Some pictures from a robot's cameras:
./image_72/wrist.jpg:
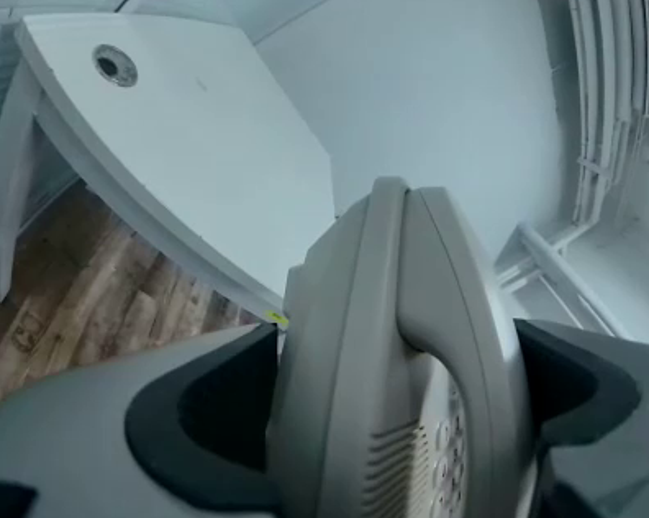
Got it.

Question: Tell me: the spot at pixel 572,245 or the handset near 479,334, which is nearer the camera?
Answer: the handset near 479,334

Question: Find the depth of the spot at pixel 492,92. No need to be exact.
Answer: about 1.21m

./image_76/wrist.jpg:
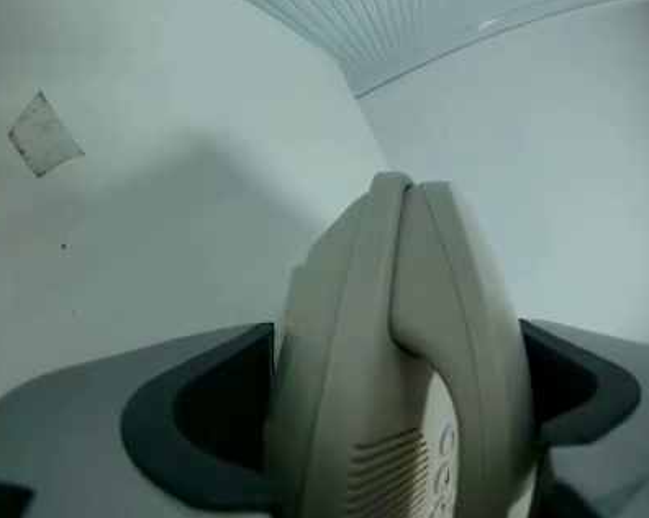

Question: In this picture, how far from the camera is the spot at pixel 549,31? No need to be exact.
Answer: about 0.45m

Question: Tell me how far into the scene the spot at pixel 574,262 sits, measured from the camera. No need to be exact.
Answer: about 0.98m

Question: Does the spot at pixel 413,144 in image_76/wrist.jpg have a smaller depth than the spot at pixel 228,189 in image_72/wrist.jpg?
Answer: no

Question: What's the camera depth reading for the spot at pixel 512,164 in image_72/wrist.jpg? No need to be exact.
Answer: about 1.64m

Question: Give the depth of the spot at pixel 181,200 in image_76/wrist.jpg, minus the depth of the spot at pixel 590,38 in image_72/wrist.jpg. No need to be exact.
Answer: -0.44m

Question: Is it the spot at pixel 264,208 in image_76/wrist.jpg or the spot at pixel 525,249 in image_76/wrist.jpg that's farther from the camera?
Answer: the spot at pixel 525,249 in image_76/wrist.jpg

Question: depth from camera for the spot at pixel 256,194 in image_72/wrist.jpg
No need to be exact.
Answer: about 0.42m

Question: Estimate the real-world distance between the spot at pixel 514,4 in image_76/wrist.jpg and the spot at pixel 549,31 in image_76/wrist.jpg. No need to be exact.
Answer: about 0.35m

